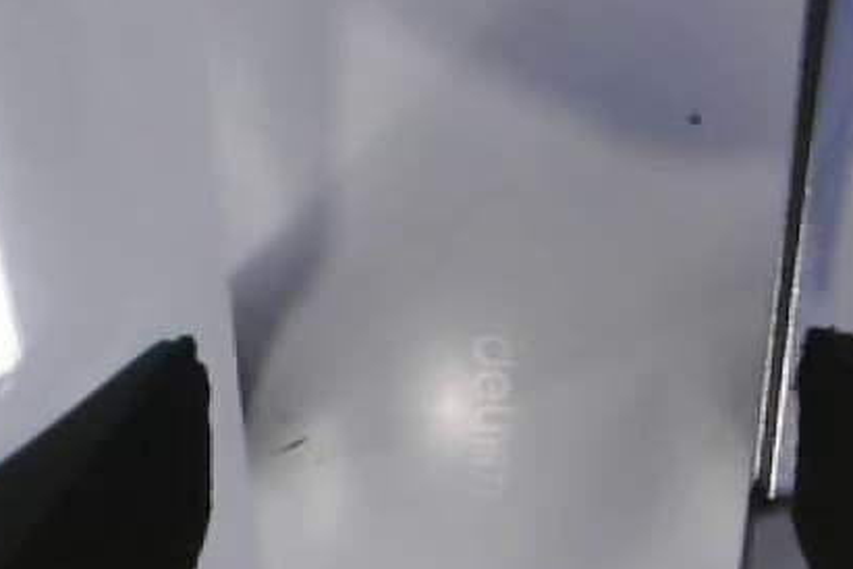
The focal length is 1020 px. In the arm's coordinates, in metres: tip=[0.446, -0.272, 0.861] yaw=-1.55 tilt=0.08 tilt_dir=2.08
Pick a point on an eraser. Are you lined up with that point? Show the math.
Eraser: at (513, 246)
Where the gripper would land: (498, 392)
Gap right in the picture ~ 0.001 m
Gap up in the picture ~ 0.020 m
Picture right, in the arm's axes = (cos(yaw), sin(yaw)) = (cos(-1.55), sin(-1.55)) = (0.021, -1.000)
Picture up, in the arm's axes = (-sin(yaw), cos(yaw)) = (1.000, 0.021)
Move = gap right * picture right + gap up * picture up = 0.001 * (0.021, -1.000) + 0.020 * (1.000, 0.021) = (0.020, -0.001) m
Goal = tip + move = (0.446, -0.272) + (0.020, -0.001) = (0.466, -0.273) m
Distance to move = sqrt(0.020**2 + (-0.001)**2) = 0.02002 m
Lined up (within 0.02 m)? 0.02002 >= 0.02, so no
